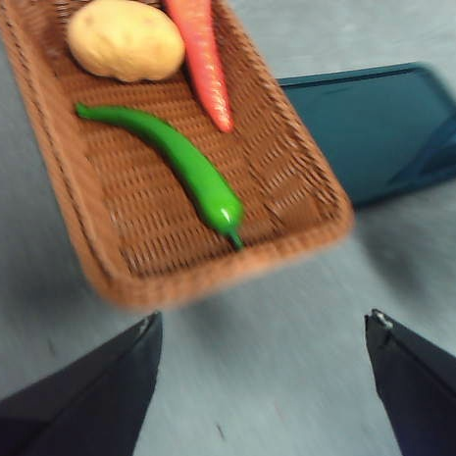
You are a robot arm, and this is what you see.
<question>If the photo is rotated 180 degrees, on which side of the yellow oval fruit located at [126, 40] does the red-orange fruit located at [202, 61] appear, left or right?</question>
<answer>Left</answer>
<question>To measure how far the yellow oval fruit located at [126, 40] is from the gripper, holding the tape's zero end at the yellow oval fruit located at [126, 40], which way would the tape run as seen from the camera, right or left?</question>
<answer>Right</answer>
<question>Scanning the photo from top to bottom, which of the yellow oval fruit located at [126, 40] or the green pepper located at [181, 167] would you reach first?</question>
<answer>The yellow oval fruit</answer>
